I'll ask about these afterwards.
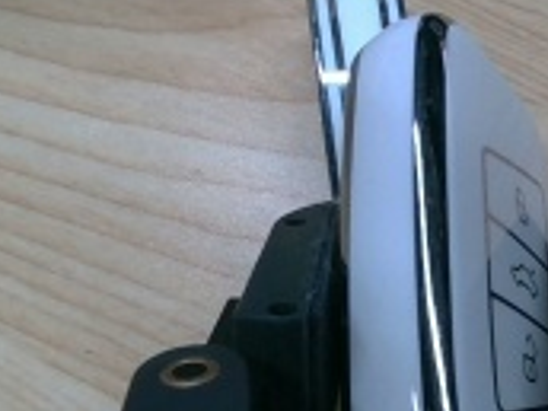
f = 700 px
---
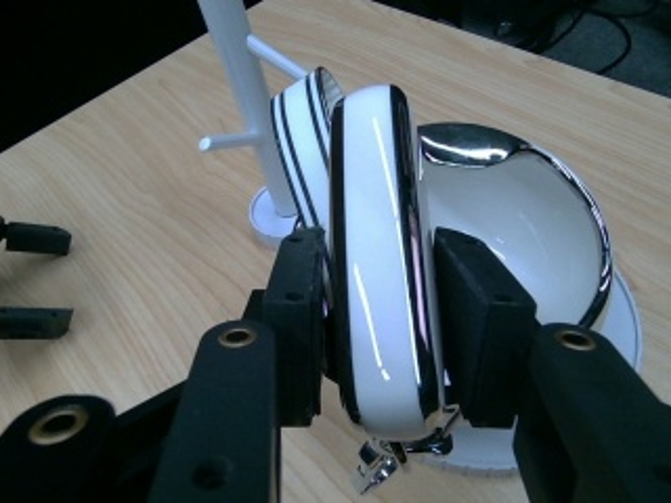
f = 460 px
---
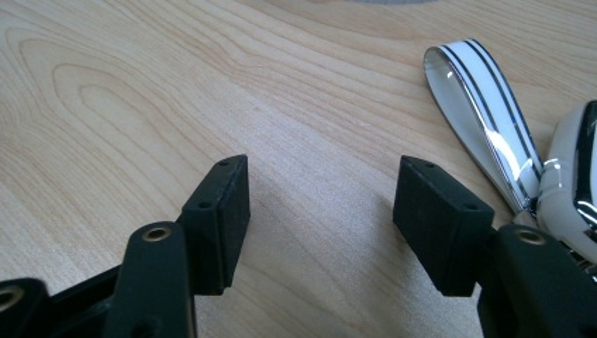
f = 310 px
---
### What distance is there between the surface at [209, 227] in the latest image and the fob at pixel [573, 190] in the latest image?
Approx. 10 cm

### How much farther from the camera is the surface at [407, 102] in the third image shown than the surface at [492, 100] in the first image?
4 cm

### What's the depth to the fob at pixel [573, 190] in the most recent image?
Approx. 8 cm

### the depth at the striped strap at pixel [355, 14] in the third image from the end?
Approx. 12 cm

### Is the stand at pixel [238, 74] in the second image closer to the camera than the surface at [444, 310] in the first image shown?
No

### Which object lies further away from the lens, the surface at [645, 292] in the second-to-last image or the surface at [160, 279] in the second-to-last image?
The surface at [160, 279] in the second-to-last image

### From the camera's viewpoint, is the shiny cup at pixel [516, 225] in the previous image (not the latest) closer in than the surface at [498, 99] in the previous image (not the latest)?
Yes

